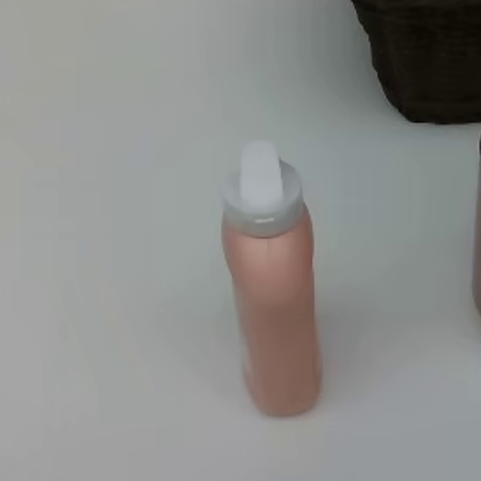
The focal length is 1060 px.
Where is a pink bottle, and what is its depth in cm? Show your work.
Position in the image: (267, 227)
Edges: (234, 281), (313, 276)
Apparent size = sqrt((313 - 234)^2 + (281 - 276)^2) = 79 px
Physical size: about 2.9 cm
Depth = focal length * physical size / apparent size = 1060 * 2.9 / 79 = 38.9 cm
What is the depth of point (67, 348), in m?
0.463
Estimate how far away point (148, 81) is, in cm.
57.8
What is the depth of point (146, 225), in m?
0.510
